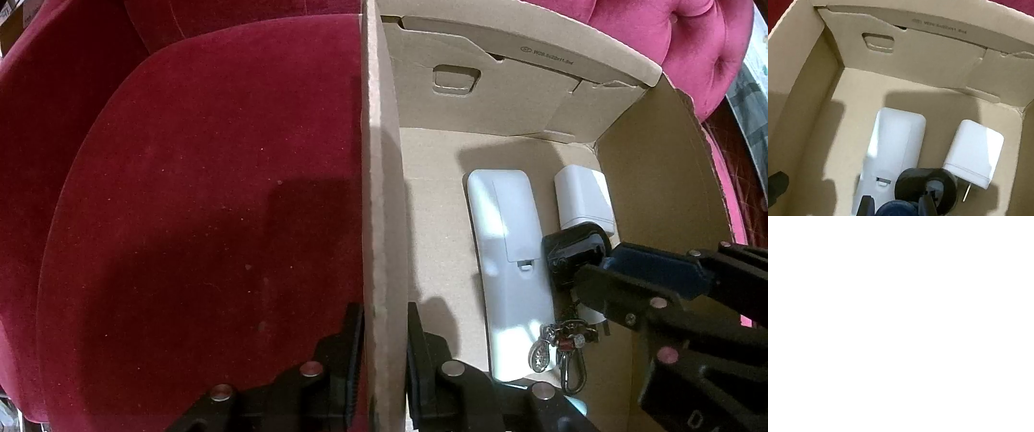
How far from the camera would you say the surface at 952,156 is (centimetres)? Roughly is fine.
16 centimeters
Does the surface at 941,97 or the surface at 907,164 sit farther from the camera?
the surface at 941,97
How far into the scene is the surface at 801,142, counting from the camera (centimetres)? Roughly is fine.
19 centimeters
